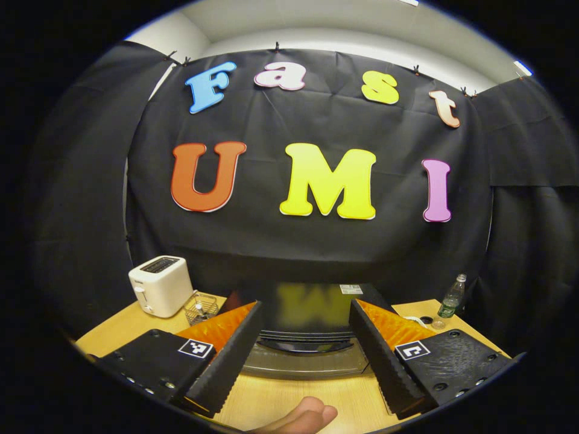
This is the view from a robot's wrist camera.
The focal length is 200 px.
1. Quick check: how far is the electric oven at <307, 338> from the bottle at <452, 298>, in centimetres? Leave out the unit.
42.0
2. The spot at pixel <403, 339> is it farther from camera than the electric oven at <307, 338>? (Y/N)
N
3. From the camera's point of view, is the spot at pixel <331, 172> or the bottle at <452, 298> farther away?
spot at pixel <331, 172>
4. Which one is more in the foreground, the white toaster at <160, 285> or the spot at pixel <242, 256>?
white toaster at <160, 285>
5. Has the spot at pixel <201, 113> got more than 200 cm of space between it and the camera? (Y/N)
N
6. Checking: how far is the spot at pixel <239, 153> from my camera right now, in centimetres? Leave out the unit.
63.8
